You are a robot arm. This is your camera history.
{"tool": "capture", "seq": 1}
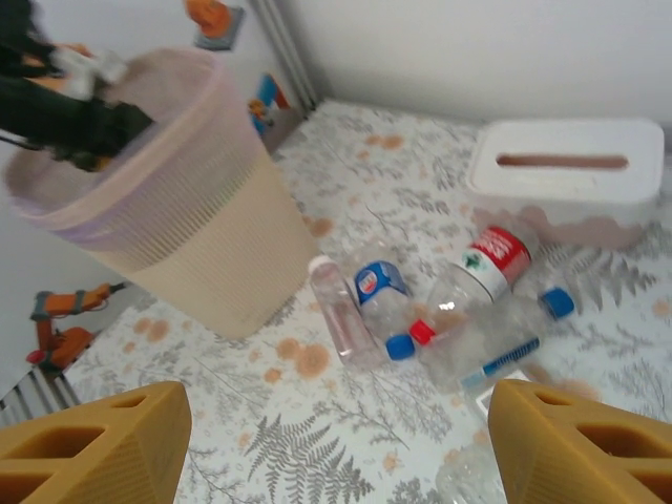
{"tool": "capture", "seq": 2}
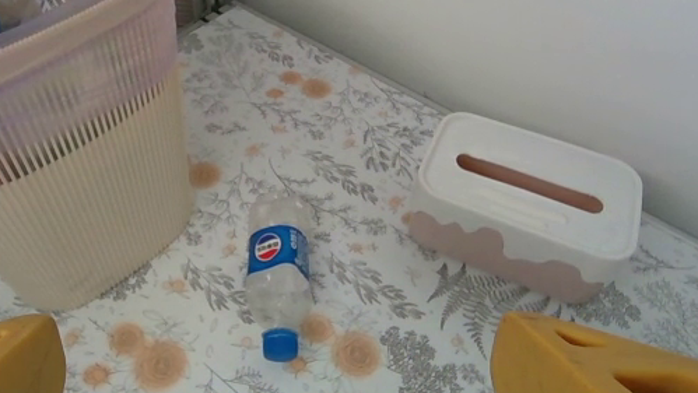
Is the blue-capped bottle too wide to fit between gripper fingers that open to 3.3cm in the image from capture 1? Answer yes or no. yes
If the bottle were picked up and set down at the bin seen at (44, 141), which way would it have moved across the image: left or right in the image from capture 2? left
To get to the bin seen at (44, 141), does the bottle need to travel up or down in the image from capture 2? up
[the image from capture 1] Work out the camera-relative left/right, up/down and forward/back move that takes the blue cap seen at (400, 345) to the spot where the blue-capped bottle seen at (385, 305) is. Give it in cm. left by 1.3cm, up by 4.2cm, forward by 2.6cm
